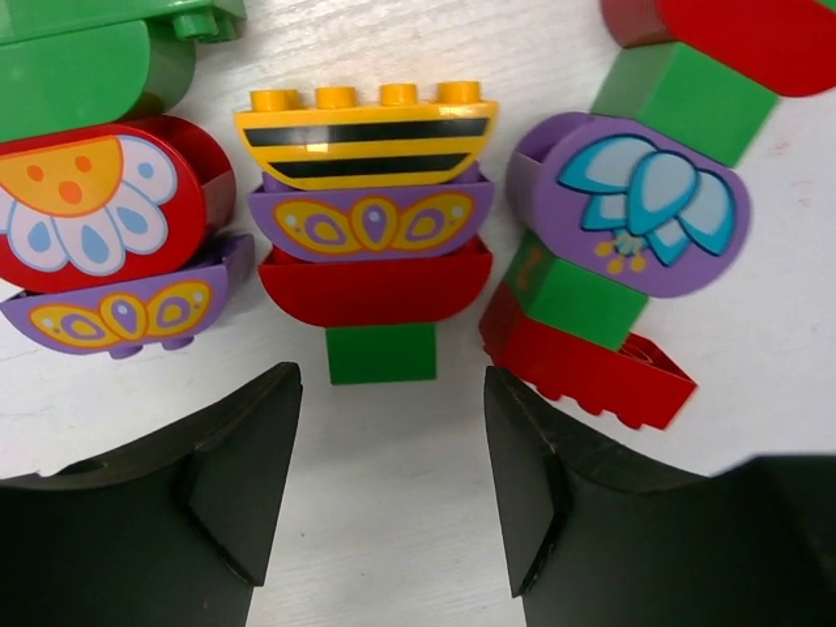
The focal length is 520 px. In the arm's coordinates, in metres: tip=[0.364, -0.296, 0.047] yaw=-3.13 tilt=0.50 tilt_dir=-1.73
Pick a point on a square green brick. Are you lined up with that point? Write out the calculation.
Square green brick: pixel (581, 303)
Spot straight below the gripper: (388, 365)
Gap right in the picture ≈ 0.057 m
Gap up in the picture ≈ 0.018 m
Picture right, in the arm's axes = (cos(yaw), sin(yaw)) = (cos(-3.13), sin(-3.13)) = (-1.000, -0.012)
Picture up, in the arm's axes = (-sin(yaw), cos(yaw)) = (0.012, -1.000)
Move = gap right * picture right + gap up * picture up = 0.057 * (-1.000, -0.012) + 0.018 * (0.012, -1.000) = (-0.057, -0.019) m
Goal = tip + move = (0.364, -0.296) + (-0.057, -0.019) = (0.307, -0.315) m
Length of the move = sqrt((-0.057)^2 + (-0.019)^2) = 0.060 m
Lined up (within 0.02 m)? 0.060 >= 0.02, so no
